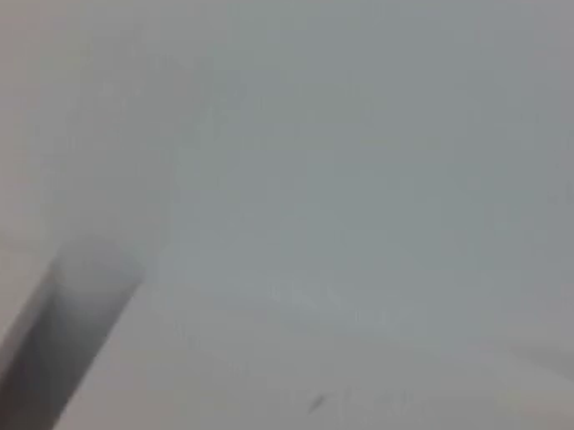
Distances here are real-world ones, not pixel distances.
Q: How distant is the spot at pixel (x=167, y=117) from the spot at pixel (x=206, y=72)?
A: 0.042 m.
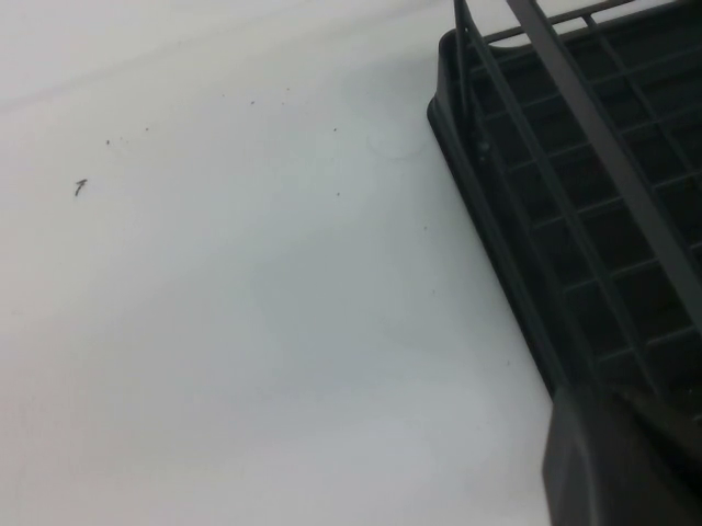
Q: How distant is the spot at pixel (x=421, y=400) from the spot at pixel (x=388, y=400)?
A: 0.014 m.
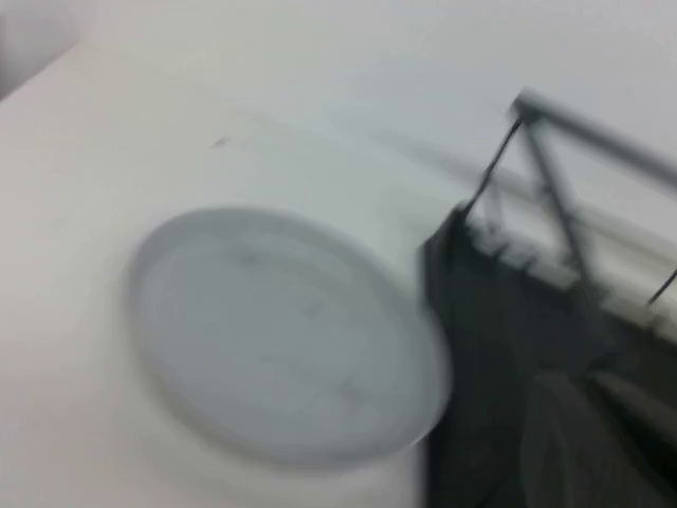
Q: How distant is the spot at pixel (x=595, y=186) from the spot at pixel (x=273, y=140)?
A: 0.280 m.
